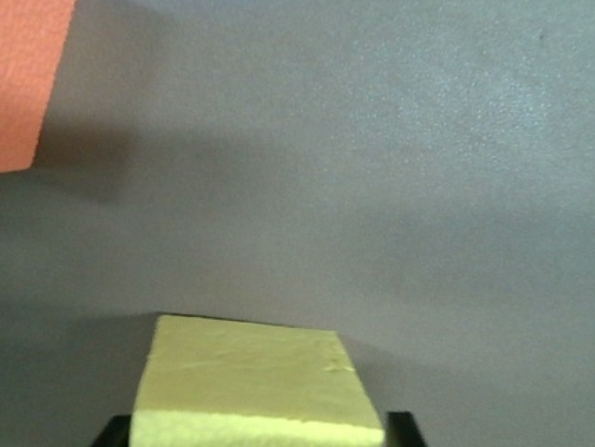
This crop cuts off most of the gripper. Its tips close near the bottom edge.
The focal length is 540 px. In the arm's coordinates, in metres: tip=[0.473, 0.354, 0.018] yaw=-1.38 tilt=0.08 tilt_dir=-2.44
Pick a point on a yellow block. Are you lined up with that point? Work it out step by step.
Yellow block: at (255, 435)
Going straight down, the gripper lands at: (264, 431)
Offset right in the picture ~ 0.000 m
Offset up in the picture ~ 0.025 m
Picture right, in the arm's axes = (cos(yaw), sin(yaw)) = (cos(-1.38), sin(-1.38)) = (0.190, -0.982)
Picture up, in the arm's axes = (-sin(yaw), cos(yaw)) = (0.982, 0.190)
Move = offset right * picture right + offset up * picture up = 0.000 * (0.190, -0.982) + 0.025 * (0.982, 0.190) = (0.025, 0.005) m
Target = tip + move = (0.473, 0.354) + (0.025, 0.005) = (0.498, 0.359) m
Distance to move = sqrt(0.025**2 + 0.005**2) = 0.025 m
Lined up (within 0.02 m)? 0.025 >= 0.02, so no
